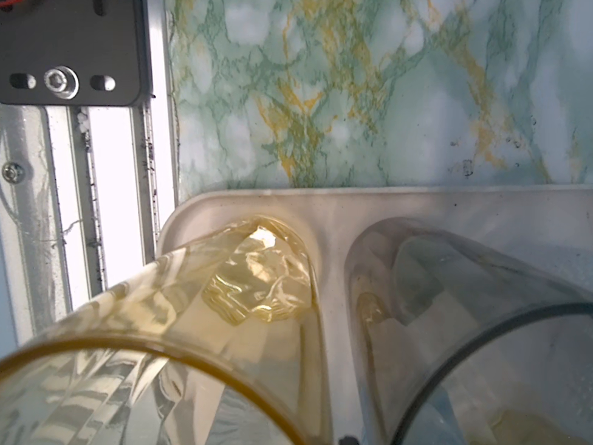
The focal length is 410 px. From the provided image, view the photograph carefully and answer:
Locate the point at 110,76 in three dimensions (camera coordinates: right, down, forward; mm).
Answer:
(-86, -64, 199)

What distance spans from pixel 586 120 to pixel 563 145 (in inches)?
0.68

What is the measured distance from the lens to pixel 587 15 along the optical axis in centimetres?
20.9

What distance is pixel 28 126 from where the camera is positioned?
20.9cm

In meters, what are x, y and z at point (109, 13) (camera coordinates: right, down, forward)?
(-0.084, -0.090, 0.194)

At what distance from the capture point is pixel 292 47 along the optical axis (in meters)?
0.21

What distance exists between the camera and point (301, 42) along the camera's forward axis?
206mm

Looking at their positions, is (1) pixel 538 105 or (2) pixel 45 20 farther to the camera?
(1) pixel 538 105

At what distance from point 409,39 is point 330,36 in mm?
41

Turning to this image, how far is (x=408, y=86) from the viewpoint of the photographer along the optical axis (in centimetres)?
21.2

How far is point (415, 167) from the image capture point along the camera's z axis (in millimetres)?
221

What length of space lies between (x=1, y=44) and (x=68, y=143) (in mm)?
47

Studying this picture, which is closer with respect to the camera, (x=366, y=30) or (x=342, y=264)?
(x=366, y=30)

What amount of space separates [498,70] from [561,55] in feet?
0.12

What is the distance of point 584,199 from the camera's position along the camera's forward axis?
8.82 inches

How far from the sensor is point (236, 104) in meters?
0.21

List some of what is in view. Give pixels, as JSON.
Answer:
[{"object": "smoky grey glass", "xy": [544, 444]}, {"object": "amber glass", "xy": [133, 444]}]

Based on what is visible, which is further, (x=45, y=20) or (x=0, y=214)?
(x=0, y=214)
